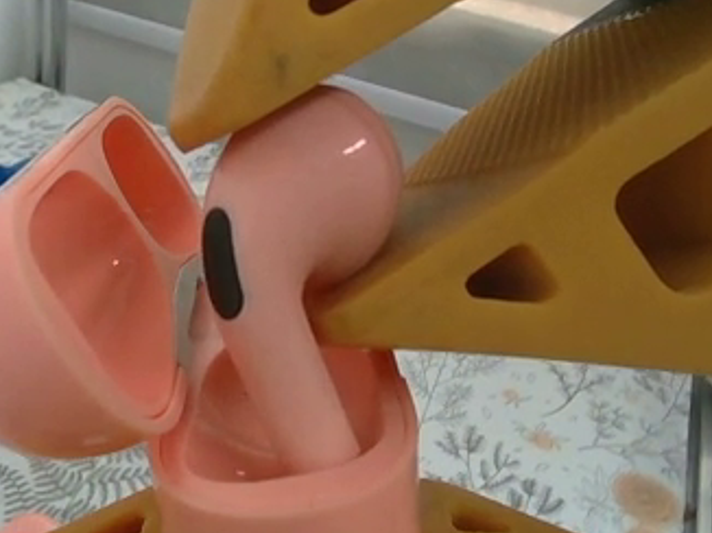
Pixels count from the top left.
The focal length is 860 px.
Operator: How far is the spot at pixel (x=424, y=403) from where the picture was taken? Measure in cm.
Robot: It's roughly 56.7 centimetres from the lens.
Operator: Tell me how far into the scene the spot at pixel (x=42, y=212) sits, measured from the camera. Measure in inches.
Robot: About 2.5 inches from the camera.
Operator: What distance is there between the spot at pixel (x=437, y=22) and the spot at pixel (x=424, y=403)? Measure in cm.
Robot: About 41.6 centimetres apart.
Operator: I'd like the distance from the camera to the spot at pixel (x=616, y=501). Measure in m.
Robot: That's 0.526 metres.
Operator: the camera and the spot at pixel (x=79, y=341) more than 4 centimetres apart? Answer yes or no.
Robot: yes
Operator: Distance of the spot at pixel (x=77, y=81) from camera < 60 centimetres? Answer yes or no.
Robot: no
